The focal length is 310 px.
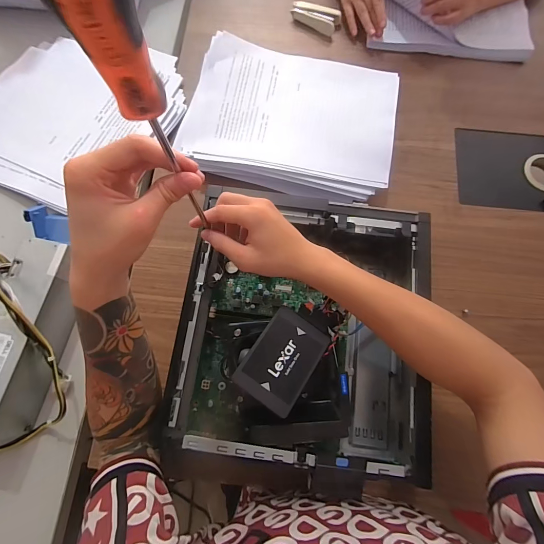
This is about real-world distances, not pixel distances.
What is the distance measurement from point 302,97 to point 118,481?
56.6 centimetres

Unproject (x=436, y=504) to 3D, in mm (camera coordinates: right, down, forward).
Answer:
(208, 294, 394)

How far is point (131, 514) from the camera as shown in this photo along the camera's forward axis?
278 millimetres

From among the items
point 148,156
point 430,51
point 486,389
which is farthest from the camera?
point 430,51

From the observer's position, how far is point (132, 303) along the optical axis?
297 millimetres

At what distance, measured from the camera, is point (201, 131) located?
48.6cm

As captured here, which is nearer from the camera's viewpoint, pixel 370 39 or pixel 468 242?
pixel 468 242

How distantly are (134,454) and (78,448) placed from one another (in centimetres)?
14.5

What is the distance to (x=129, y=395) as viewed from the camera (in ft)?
1.051

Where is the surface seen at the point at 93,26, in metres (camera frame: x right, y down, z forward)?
(-0.068, -0.093, 0.118)

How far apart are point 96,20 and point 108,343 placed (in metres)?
0.246

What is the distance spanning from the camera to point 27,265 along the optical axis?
41.1cm

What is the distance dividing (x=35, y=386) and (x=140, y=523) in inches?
10.13

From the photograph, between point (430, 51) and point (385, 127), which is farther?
point (430, 51)

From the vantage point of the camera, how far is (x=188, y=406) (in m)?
0.424

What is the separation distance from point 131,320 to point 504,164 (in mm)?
644

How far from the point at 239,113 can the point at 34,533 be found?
2.084 feet

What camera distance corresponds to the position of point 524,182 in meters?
0.532

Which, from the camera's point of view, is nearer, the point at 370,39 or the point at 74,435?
the point at 74,435

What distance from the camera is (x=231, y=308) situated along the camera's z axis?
17.72 inches

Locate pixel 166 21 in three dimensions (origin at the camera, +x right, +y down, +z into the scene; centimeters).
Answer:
(-20.7, -49.1, 61.1)

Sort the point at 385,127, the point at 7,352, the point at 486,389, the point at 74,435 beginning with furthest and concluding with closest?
the point at 385,127 > the point at 74,435 > the point at 7,352 > the point at 486,389

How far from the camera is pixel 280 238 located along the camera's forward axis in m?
0.322
